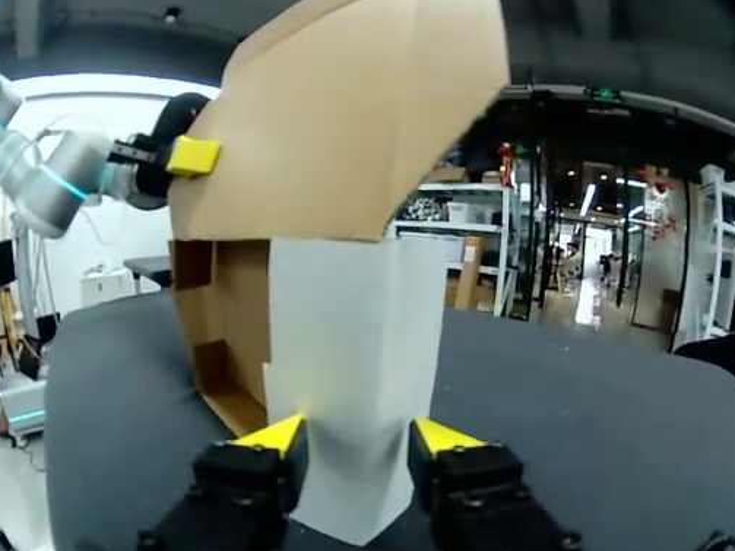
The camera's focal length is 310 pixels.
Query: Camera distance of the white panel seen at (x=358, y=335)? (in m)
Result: 0.089 m
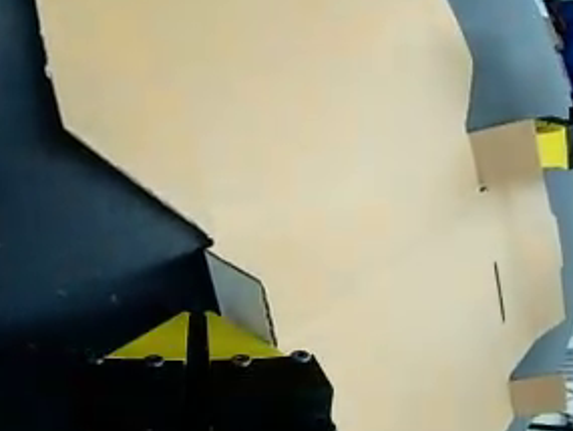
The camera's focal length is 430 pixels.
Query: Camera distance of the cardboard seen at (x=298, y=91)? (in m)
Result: 0.158 m
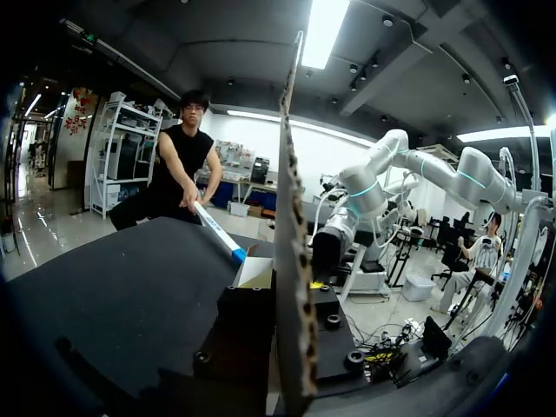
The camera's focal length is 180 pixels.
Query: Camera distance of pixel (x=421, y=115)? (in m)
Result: 3.125 m
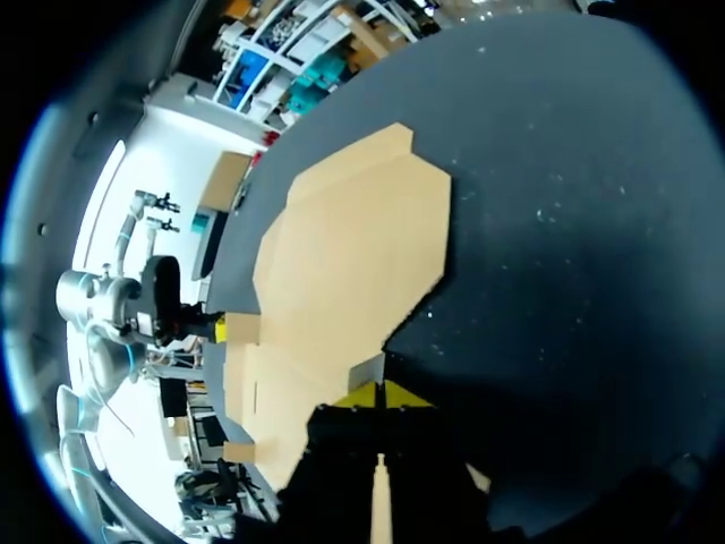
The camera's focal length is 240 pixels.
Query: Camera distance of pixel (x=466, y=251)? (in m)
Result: 0.115 m
